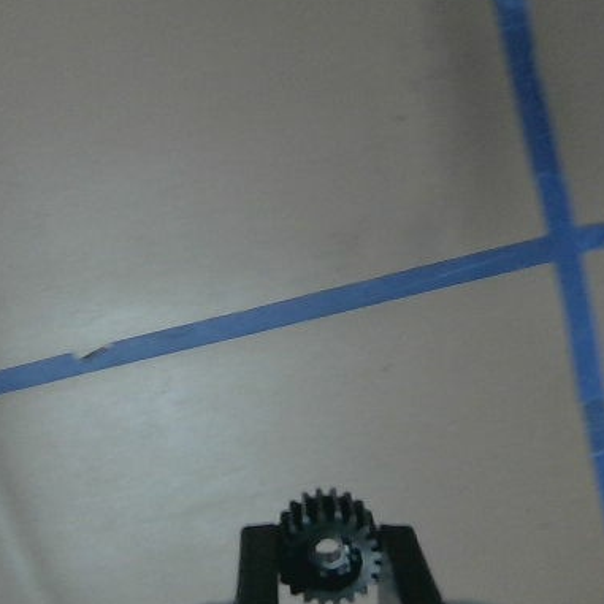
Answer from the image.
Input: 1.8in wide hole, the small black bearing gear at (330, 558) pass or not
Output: yes
